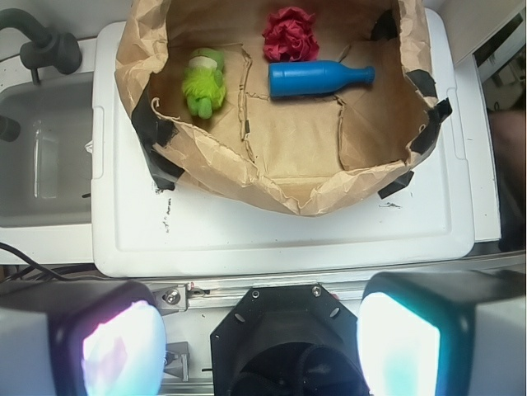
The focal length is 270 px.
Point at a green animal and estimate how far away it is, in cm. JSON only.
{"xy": [204, 82], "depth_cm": 26.7}
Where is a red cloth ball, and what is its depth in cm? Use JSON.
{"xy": [290, 34], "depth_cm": 26.8}
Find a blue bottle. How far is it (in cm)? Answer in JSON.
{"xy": [317, 77], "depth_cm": 27.1}
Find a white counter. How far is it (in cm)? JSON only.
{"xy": [280, 240], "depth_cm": 28.6}
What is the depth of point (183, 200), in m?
0.292
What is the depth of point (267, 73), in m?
0.302
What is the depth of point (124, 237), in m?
0.291
